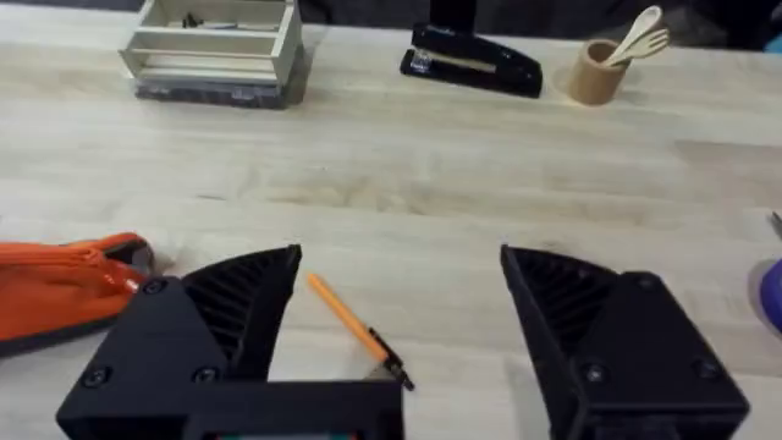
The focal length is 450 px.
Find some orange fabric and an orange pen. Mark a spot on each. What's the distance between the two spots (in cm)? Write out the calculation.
Orange fabric: at (66, 287), depth ~ 37.2 cm
Orange pen: at (381, 352), depth ~ 38.9 cm
Difference in the image plane ~ 26.9 cm
Depth difference = 38.9 - 37.2 = 1.7 cm
Total distance = sqrt(difference in the image plane**2 + depth difference**2) = sqrt(26.9**2 + 1.7**2) = 27.0 cm
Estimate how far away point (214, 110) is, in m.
0.558
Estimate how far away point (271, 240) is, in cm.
45.9
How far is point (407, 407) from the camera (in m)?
0.374
